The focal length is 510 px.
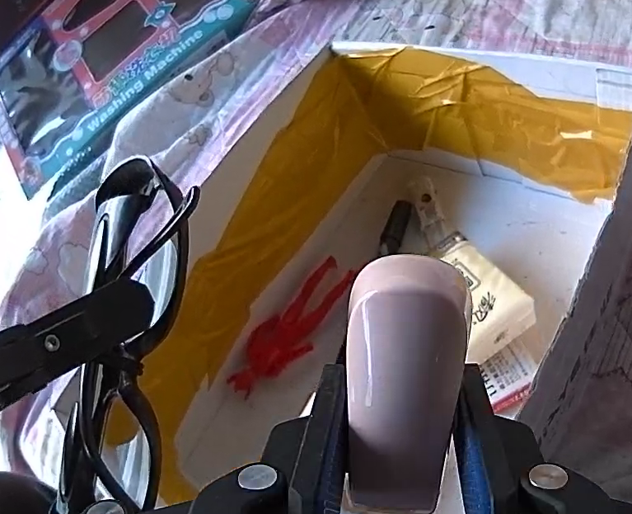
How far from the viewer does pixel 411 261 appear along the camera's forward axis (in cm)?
9.9

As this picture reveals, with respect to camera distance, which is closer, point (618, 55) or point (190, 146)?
point (618, 55)

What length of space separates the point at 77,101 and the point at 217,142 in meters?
0.274

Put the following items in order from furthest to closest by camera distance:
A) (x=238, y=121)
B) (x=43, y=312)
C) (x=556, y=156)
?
1. (x=238, y=121)
2. (x=43, y=312)
3. (x=556, y=156)

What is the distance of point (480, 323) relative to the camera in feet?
0.848

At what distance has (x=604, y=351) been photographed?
0.256m

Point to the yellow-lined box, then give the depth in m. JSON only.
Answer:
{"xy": [617, 230], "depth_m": 0.187}

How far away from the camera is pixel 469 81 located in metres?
0.289

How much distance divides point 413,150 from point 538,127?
0.120 m

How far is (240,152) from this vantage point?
1.044 feet

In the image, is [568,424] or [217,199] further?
[217,199]

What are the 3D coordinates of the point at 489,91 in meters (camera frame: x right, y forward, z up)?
(0.104, 0.287, 0.102)

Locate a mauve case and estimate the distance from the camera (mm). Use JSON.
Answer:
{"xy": [405, 370], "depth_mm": 93}

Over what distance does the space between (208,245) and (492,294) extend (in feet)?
0.579

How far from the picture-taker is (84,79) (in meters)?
0.664

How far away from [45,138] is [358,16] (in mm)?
474

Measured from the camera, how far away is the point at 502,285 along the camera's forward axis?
0.869 ft

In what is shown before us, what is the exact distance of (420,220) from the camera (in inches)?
14.20

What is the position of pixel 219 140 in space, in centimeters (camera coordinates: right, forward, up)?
(-11.2, 56.2, 13.0)
